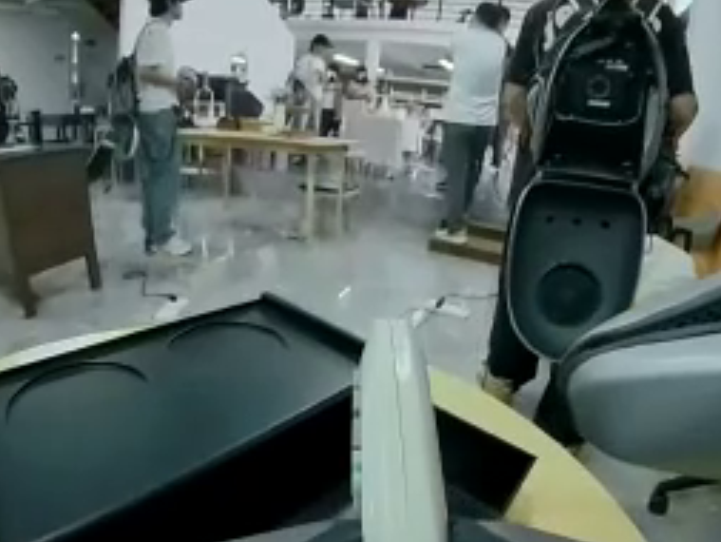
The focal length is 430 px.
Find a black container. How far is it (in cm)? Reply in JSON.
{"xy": [172, 429], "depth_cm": 21.0}
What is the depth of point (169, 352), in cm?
27.3
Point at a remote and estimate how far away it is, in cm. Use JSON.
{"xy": [397, 497], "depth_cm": 9.8}
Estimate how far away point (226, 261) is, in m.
2.662
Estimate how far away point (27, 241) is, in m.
1.629
